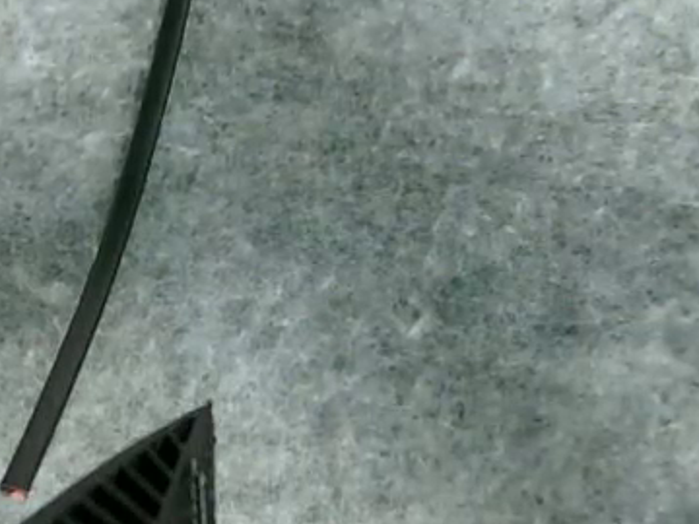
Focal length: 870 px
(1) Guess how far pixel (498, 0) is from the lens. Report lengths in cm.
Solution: 20.2 centimeters
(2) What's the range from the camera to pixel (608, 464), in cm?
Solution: 19.4 centimeters
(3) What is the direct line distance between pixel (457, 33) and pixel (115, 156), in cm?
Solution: 8.1 centimeters
